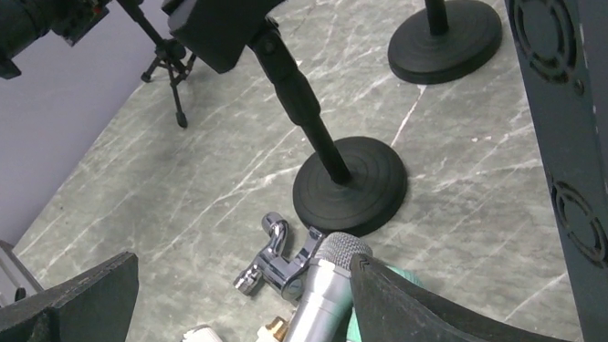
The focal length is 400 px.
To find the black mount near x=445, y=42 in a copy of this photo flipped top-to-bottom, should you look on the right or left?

right

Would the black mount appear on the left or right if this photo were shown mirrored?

left

